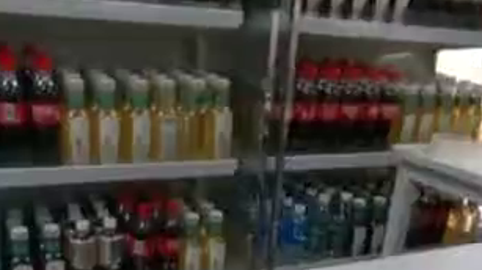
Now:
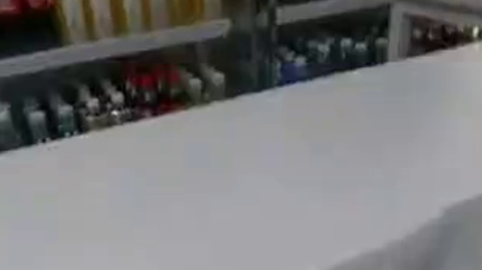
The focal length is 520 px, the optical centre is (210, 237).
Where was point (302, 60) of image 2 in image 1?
[301, 207]
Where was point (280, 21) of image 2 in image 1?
[287, 168]
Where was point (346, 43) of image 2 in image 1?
[346, 196]
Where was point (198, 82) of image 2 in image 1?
[195, 216]
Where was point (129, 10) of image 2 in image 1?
[137, 138]
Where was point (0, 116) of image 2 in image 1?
out of view
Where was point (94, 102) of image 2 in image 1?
[84, 224]
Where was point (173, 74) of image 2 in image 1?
[170, 205]
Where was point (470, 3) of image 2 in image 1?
[481, 183]
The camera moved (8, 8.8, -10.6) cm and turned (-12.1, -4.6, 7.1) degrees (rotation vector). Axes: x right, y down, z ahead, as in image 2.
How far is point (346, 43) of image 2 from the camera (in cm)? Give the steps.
Same point in image 1: (346, 196)
Lens distortion: small
With the camera's turn undone = (346, 196) rotated by (12.1, 4.6, -7.1) degrees = (385, 59)
Parallax in x = 385 - 346 = 39 px
Pixels from centre = 385 - 210 = 175 px
Depth = (focal length * move right - pixels from centre * move ahead) / parallax = (520 * 8 - 175 * (-10.6)) / 39 = (4160 - (-1855)) / 39 = 6015 / 39 = 154.2 cm
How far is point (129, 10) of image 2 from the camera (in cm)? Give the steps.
Same point in image 1: (137, 138)
Lens distortion: small
With the camera's turn undone = (137, 138) rotated by (12.1, 4.6, -7.1) degrees = (157, 27)
Parallax in x = 157 - 129 = 28 px
Pixels from centre = 157 - 210 = -53 px
Depth = (focal length * move right - pixels from centre * move ahead) / parallax = (520 * 8 - (-53) * (-10.6)) / 28 = (4160 - 561.8) / 28 = 3598.2 / 28 = 128.5 cm
